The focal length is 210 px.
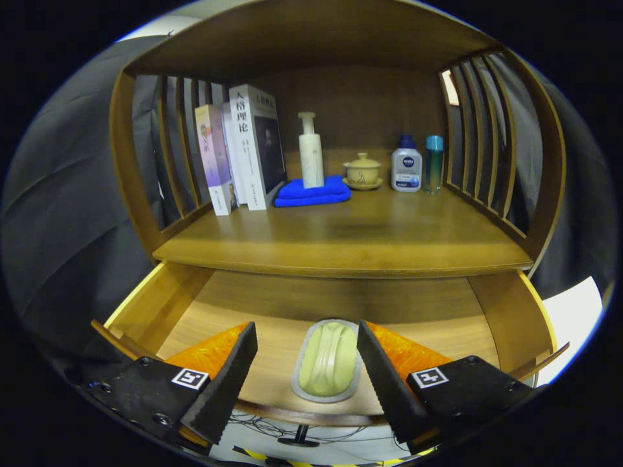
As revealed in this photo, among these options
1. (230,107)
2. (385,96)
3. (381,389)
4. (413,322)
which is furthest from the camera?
(385,96)

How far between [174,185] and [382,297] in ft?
1.296

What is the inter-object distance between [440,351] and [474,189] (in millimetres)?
315

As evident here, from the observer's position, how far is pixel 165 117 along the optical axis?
236 mm

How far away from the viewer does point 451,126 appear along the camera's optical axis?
0.341 meters

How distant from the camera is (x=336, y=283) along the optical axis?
0.339 meters

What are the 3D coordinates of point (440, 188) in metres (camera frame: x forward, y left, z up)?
(0.419, -0.298, 0.123)

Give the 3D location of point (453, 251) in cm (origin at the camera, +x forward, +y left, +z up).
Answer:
(19.8, -15.8, -2.1)

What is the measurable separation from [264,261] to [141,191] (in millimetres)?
219

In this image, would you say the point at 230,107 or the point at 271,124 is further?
the point at 271,124

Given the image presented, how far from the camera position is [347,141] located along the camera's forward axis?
0.445m

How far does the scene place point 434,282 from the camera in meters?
0.311

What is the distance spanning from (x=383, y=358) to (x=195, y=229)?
332 millimetres

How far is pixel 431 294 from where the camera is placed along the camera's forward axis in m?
0.287

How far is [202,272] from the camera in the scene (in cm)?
34.1

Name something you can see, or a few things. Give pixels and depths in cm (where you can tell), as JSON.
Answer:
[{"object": "open drawer", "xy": [170, 305], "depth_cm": 25.5}, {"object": "soap dish", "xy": [327, 360]}]

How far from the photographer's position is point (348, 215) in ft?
1.022

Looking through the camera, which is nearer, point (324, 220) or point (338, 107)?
point (324, 220)
